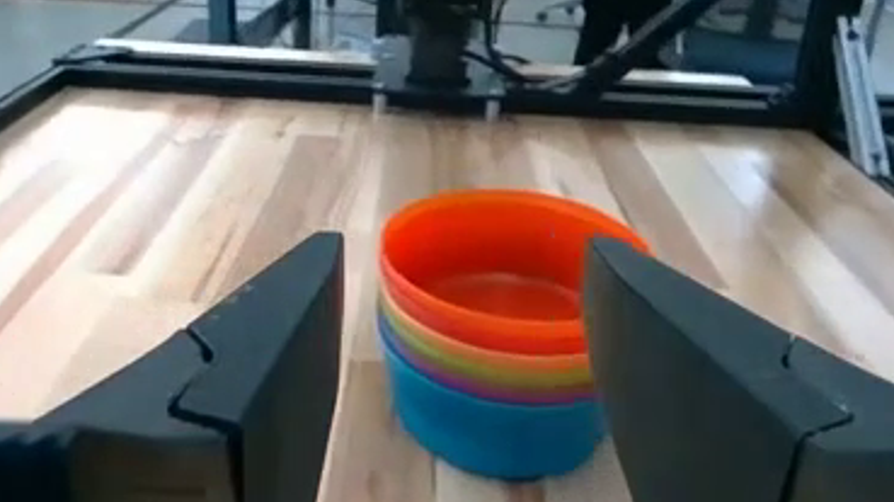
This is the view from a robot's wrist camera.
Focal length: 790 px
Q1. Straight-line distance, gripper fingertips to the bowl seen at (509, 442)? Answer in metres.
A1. 0.223

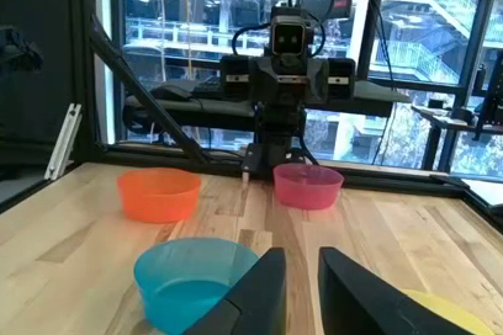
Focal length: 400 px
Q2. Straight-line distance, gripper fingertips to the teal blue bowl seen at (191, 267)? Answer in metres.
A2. 0.320

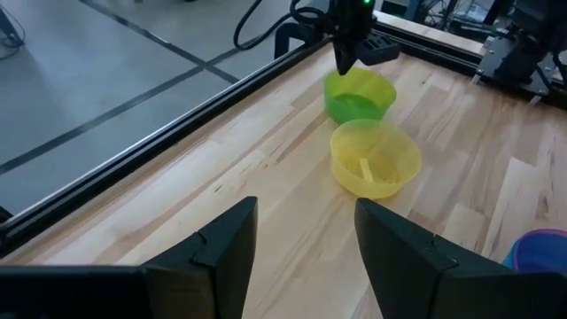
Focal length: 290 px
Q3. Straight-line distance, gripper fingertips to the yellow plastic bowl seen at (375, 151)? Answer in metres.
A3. 0.336

